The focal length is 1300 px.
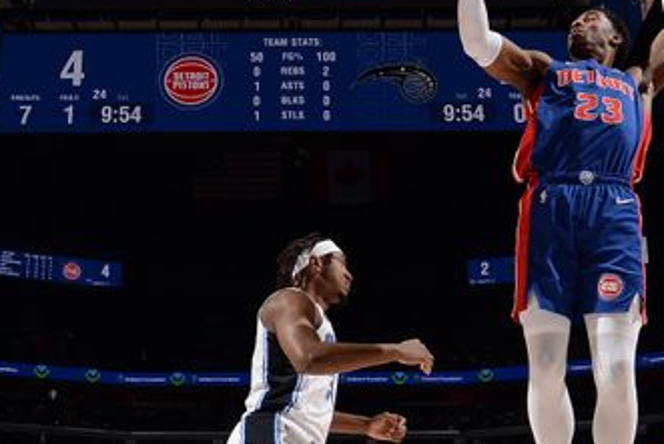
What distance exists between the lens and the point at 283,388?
5042mm

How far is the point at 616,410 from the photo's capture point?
16.9ft

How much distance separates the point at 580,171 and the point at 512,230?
2365 centimetres

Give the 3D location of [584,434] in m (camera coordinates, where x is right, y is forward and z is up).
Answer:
(5.58, 28.81, -4.71)

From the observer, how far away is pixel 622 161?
540cm

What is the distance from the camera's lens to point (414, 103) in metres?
16.1

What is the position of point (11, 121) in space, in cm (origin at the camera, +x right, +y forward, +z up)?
(-404, 1618, 126)

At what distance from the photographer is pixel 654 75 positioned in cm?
561

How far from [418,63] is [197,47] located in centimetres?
276

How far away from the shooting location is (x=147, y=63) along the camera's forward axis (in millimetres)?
16230

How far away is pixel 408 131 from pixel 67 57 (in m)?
4.44

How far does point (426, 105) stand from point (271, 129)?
6.37 feet

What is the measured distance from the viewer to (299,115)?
1596 centimetres

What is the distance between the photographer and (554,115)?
5398mm

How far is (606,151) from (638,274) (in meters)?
0.52

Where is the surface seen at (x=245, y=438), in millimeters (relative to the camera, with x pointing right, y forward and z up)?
(-335, 4990, -842)

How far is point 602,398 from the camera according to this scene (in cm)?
524
